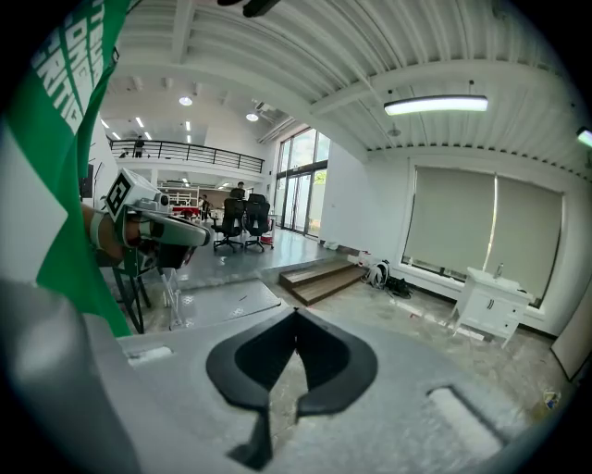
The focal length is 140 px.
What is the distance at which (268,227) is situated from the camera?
9.290ft

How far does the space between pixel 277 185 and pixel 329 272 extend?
5.82m

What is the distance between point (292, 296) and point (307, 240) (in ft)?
9.62

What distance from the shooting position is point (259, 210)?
2.59m

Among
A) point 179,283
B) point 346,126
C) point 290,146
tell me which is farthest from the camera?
point 290,146

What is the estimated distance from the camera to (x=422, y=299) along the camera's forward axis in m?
1.94

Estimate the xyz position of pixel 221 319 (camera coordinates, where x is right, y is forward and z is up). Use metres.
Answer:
(-0.679, 1.060, -0.716)

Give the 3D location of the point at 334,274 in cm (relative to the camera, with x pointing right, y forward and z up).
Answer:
(70.6, 257.2, -66.0)

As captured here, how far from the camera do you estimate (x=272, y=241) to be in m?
3.71

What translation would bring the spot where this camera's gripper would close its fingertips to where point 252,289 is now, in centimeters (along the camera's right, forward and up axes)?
(-54.6, 153.5, -56.3)

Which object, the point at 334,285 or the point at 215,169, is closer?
the point at 334,285

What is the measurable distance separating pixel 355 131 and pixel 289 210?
438.5cm

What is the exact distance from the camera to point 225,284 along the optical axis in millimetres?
1636

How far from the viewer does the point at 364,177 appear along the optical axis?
3.12 metres

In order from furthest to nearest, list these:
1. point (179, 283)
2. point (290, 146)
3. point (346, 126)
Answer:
point (290, 146)
point (346, 126)
point (179, 283)

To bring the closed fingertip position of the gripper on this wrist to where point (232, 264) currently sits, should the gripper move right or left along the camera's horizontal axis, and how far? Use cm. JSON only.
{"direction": "left", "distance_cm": 99.4}

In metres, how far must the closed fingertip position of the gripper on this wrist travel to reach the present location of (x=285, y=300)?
1.87

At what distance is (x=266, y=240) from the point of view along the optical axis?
3.61m

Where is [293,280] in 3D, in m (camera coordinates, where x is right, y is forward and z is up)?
(-0.055, 2.016, -0.594)

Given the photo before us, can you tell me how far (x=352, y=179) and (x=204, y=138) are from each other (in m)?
7.26

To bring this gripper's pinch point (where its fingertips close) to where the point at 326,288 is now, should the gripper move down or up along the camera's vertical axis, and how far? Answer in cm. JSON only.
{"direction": "down", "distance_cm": 69.2}

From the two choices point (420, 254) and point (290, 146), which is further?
point (290, 146)

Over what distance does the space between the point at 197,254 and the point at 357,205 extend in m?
3.70

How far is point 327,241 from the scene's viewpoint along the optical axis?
404.9 centimetres

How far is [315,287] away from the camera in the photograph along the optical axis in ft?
6.78

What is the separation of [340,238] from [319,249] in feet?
2.31
